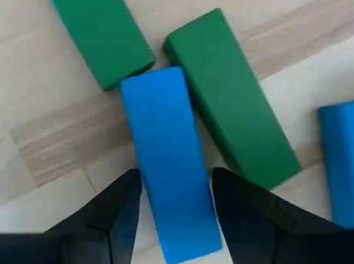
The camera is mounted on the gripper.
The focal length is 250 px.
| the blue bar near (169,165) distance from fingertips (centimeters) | 1.8 |
